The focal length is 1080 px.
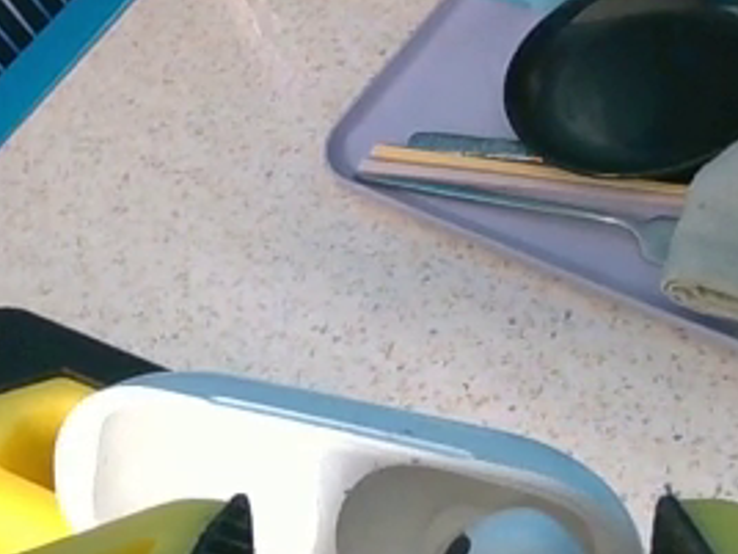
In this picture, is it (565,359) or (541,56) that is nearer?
(565,359)

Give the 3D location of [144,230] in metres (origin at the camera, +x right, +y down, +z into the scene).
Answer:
(-0.131, -0.028, 0.642)

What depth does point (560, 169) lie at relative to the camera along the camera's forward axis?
53.5 cm

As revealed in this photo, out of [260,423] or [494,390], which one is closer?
[260,423]

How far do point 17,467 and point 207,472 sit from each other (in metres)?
0.033

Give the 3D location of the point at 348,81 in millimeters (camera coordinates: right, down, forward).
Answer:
(-12, -119, 652)

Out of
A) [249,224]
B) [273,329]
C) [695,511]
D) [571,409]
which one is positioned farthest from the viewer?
[249,224]

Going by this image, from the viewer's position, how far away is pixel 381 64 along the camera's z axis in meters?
0.651

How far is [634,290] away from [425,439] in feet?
1.343

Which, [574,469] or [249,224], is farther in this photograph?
[249,224]

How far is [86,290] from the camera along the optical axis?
2.068 ft

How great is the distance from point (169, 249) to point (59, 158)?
0.138 m

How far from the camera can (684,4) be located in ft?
1.821

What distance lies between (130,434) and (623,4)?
20.22 inches

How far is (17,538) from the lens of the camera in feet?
0.411

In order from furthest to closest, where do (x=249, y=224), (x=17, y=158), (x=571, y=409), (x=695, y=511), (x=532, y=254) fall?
(x=17, y=158) → (x=249, y=224) → (x=532, y=254) → (x=571, y=409) → (x=695, y=511)

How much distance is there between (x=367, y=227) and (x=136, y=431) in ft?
1.545

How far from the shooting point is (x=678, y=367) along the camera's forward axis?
46.8cm

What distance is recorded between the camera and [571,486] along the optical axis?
9.6cm

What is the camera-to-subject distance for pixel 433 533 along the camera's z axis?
99mm

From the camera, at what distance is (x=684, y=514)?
0.085 meters

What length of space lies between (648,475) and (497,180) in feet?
0.568

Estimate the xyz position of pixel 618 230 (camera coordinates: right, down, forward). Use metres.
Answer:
(0.120, -0.023, 0.512)
